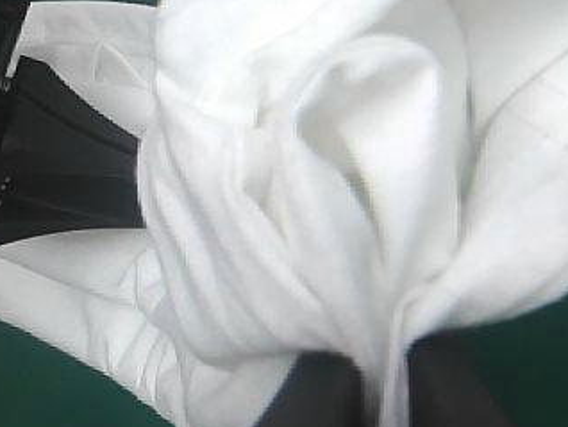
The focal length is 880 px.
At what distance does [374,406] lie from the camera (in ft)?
0.354

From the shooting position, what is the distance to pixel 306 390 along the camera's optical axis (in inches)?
3.89

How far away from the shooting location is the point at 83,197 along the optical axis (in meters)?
0.284

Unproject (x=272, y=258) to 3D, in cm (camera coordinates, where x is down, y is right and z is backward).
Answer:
(0.6, -0.1, -11.4)

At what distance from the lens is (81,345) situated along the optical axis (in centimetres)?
36.7

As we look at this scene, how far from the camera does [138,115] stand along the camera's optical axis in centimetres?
35.5

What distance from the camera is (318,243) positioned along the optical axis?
0.111 meters

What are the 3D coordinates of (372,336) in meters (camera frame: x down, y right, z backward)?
(0.015, 0.011, -0.109)

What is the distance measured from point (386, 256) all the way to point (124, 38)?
0.913ft

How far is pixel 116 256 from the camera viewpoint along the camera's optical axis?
1.159 ft

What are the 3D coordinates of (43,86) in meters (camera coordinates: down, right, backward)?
(-0.038, -0.072, -0.273)

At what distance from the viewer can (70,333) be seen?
1.213ft

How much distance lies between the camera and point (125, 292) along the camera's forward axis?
0.348 meters
